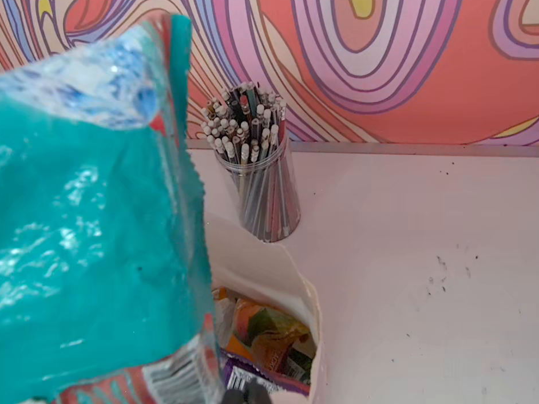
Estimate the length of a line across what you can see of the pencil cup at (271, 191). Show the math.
Actual span: about 7.3 cm
Edge pixels: (237, 201), (295, 185)
Span in the image = sqrt((295 - 237)^2 + (201 - 185)^2) = 60 px
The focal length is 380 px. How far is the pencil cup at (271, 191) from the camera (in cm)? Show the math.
Depth = focal length * actual span / span in the image = 380 * 7.3 / 60 = 46.2 cm
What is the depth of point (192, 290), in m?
0.105
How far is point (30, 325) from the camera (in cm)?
8.8
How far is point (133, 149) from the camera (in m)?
0.089
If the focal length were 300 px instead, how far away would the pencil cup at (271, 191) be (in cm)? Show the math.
Depth = focal length * actual span / span in the image = 300 * 7.3 / 60 = 36.5 cm
